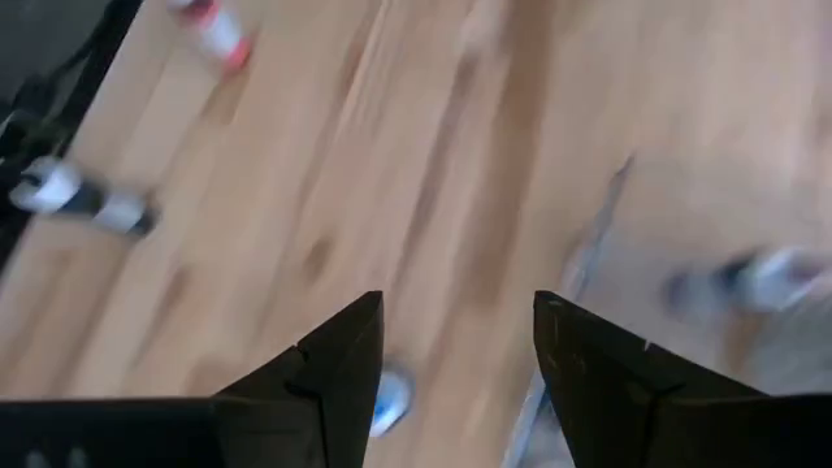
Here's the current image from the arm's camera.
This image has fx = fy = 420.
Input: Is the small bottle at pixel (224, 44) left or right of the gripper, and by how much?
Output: Left: 0.181 m
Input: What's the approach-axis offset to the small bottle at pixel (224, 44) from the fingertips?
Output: 0.296 m
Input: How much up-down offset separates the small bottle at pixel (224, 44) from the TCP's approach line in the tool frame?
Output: Up: 0.082 m
